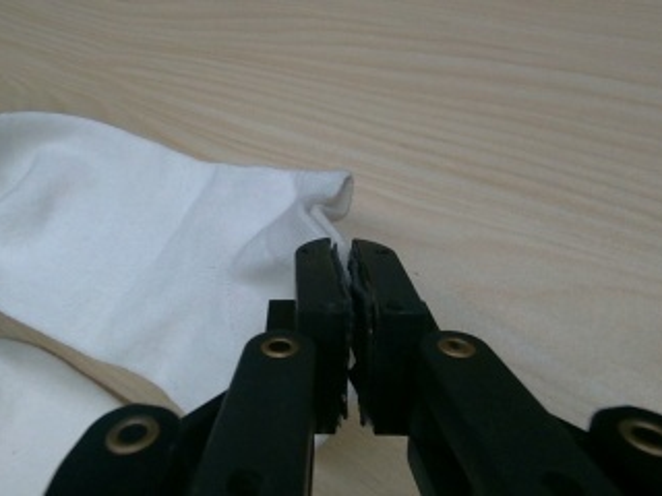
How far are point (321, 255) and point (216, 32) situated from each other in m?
0.234

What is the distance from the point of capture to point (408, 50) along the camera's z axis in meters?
0.237

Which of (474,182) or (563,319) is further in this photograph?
(474,182)

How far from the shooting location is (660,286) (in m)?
0.157

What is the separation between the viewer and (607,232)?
16.9 centimetres

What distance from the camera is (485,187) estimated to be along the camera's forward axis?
18.7 cm

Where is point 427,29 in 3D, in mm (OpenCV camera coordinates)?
(51, -117, 244)

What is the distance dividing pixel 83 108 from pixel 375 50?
17.1 centimetres

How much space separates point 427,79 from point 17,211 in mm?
192

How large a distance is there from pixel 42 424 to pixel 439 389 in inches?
6.24

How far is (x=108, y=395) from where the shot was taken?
0.527 feet

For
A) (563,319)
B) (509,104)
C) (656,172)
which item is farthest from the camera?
(509,104)

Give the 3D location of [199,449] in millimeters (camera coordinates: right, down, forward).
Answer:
(-18, 28, 60)

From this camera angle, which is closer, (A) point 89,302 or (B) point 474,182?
(A) point 89,302

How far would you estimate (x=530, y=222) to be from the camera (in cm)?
17.6

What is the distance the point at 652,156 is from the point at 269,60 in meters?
0.186

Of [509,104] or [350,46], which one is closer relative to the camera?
[509,104]

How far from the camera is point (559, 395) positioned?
143mm

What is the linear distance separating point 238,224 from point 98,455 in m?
0.109

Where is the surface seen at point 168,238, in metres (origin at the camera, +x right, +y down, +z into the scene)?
(-0.061, -0.003, 0.165)

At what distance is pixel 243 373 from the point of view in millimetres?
64

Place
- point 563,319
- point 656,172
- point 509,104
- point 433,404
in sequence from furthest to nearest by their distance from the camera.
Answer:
point 509,104 → point 656,172 → point 563,319 → point 433,404

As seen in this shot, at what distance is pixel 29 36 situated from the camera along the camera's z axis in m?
0.309
